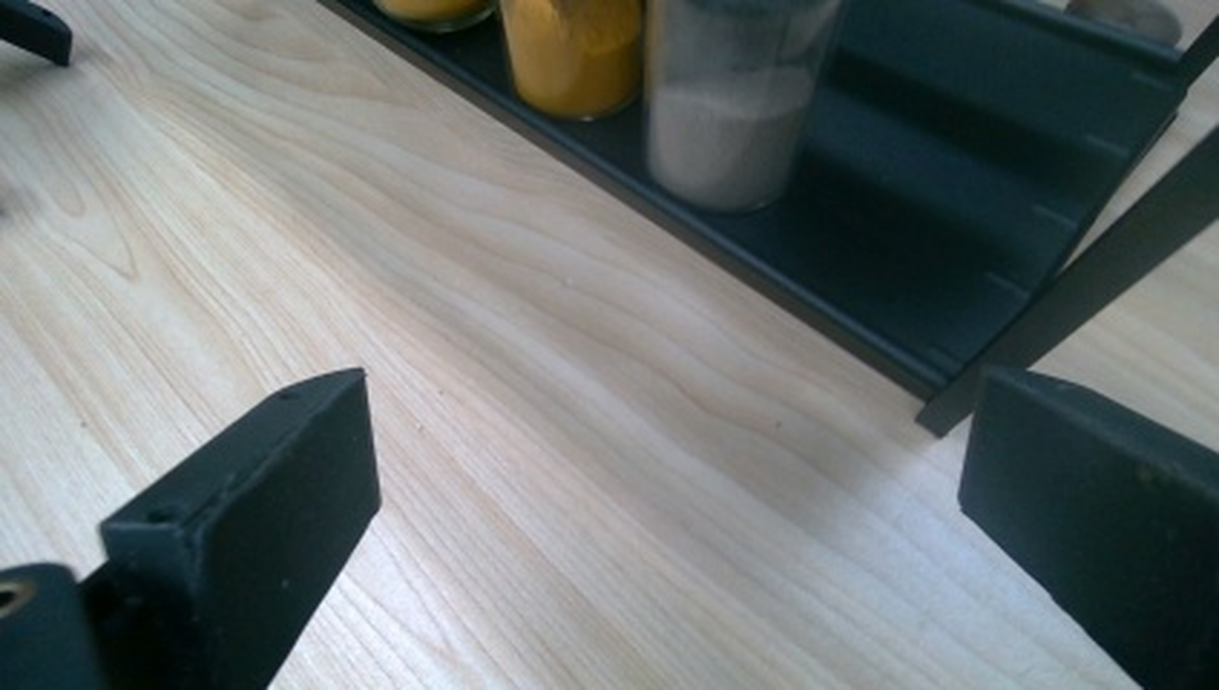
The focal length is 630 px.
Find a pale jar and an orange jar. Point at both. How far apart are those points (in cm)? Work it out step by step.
Pale jar: pixel (728, 99), depth ≈ 19.9 cm
Orange jar: pixel (576, 50), depth ≈ 24.0 cm
Difference in the image plane ≈ 6.2 cm
Depth difference = 24.0 - 19.9 = 4.1 cm
Distance = √(difference in the image plane² + depth difference²) = √(6.2² + 4.1²) = 7.4 cm
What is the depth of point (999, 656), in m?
0.170
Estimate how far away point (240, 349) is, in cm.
23.2
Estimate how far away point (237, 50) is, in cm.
31.7
